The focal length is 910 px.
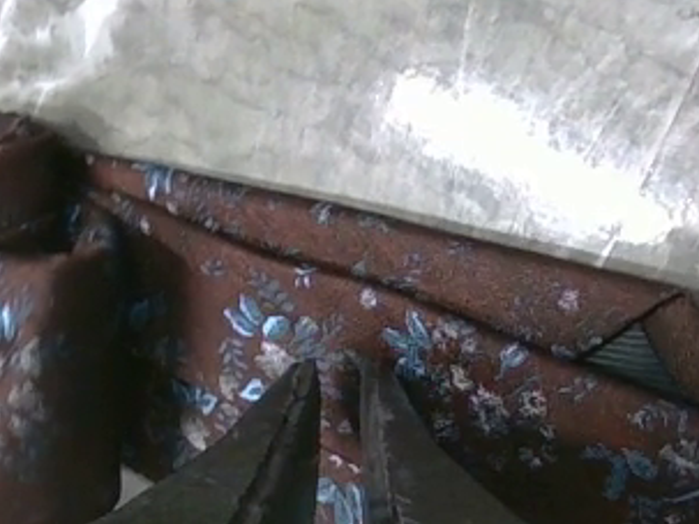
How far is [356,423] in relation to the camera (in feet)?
0.504

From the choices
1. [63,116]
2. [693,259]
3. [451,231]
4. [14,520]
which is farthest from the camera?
[63,116]

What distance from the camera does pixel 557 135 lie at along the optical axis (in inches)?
5.00

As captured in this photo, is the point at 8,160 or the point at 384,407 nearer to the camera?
the point at 384,407

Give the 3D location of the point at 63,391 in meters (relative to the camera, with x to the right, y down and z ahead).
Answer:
(-0.052, 0.024, 0.167)

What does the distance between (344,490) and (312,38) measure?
78 millimetres

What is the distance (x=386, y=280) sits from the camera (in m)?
0.147

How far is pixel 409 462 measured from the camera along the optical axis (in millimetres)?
101

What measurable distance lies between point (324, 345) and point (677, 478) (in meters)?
0.061

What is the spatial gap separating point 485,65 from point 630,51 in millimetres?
22

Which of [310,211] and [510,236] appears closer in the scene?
[510,236]

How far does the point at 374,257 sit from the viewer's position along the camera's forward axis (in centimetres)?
14.8

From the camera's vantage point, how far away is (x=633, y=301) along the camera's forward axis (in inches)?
4.78

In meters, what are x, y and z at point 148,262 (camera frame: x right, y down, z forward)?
(-0.039, 0.000, 0.180)

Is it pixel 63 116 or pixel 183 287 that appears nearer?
pixel 183 287

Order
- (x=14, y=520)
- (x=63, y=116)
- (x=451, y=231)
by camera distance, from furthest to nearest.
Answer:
(x=63, y=116)
(x=14, y=520)
(x=451, y=231)

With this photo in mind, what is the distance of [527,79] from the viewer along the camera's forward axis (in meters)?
0.128

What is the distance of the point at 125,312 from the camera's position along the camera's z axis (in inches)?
7.24

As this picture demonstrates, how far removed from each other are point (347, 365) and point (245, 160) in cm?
4.3

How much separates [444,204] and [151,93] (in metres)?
0.069

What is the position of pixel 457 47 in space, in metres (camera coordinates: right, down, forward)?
(0.016, -0.032, 0.134)

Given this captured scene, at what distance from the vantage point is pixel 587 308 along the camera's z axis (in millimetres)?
126
